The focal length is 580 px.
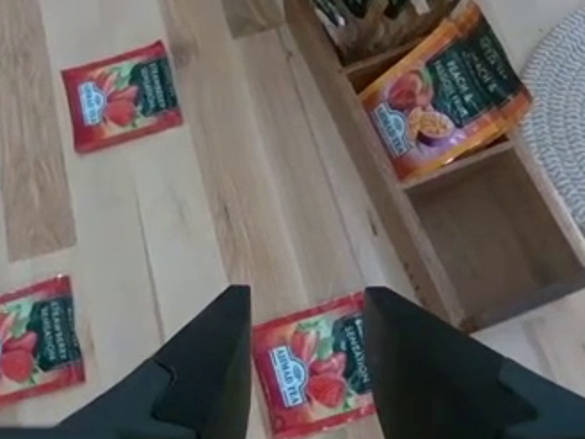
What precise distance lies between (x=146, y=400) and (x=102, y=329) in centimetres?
29.8

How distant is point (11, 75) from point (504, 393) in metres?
0.418

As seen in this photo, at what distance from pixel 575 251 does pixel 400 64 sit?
134 millimetres

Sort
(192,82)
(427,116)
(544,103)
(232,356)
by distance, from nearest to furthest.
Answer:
(232,356) < (427,116) < (544,103) < (192,82)

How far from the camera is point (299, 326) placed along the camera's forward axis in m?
0.335

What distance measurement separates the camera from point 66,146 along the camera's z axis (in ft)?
1.241

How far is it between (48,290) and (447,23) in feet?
0.915

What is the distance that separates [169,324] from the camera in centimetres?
34.0

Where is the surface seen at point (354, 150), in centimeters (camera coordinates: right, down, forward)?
(3.7, -4.2, 35.2)

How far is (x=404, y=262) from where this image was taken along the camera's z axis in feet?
1.112

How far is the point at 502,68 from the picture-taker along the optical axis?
11.92 inches

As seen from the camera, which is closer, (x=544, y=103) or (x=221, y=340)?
(x=221, y=340)

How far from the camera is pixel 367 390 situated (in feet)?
1.057

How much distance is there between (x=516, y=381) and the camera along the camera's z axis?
0.071m

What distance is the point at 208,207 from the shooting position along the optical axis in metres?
0.362

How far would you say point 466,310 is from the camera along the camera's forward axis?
329 millimetres

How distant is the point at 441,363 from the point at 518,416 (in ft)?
0.045

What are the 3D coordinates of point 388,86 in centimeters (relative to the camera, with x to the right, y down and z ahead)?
(5.4, -7.6, 33.3)

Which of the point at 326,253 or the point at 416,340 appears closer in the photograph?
the point at 416,340

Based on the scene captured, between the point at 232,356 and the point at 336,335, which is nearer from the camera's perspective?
the point at 232,356

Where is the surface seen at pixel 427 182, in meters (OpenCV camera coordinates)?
(0.071, -0.020, 0.313)

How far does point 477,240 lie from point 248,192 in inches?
5.48

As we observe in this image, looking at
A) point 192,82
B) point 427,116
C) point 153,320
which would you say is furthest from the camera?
point 192,82
